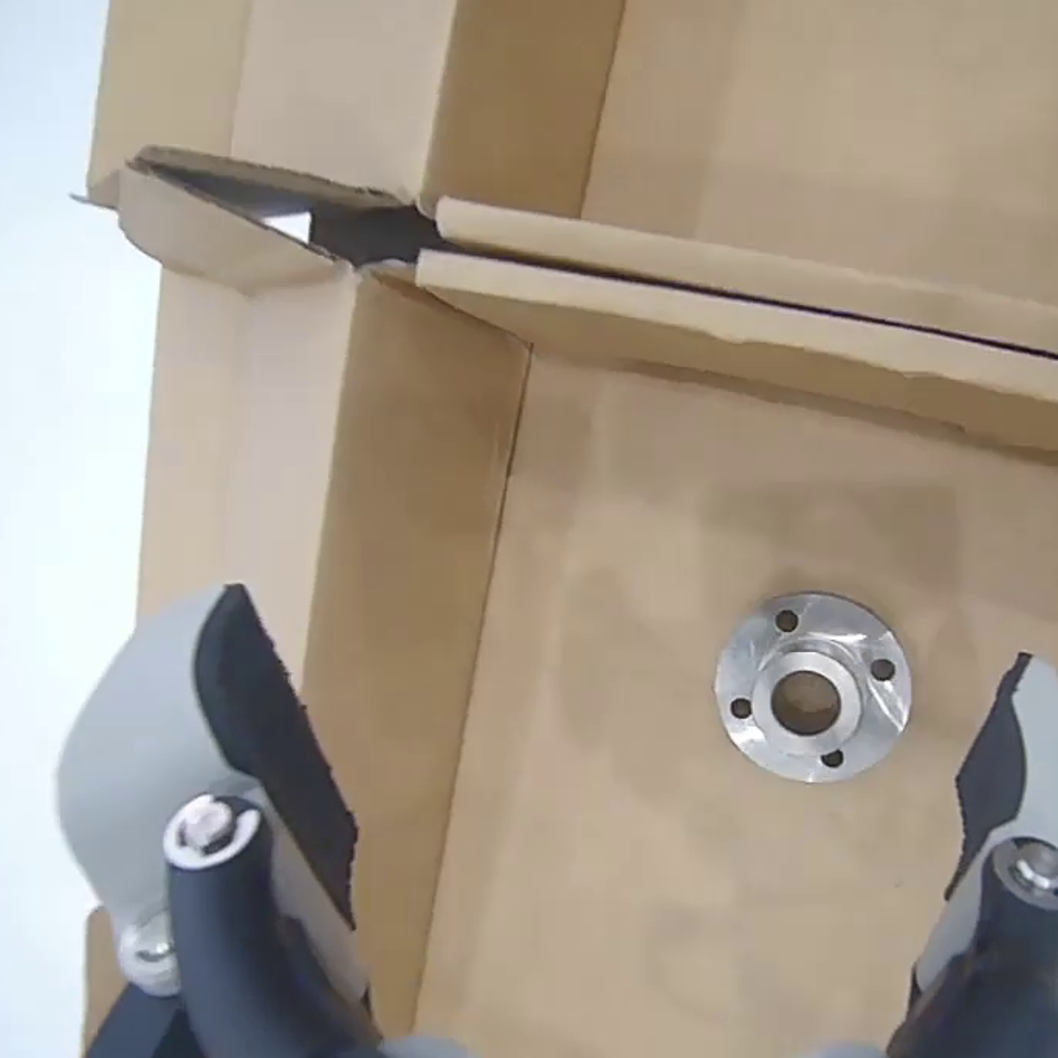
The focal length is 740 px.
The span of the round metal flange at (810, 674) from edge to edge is 0.055 meters.
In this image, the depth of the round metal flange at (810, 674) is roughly 0.212 meters.
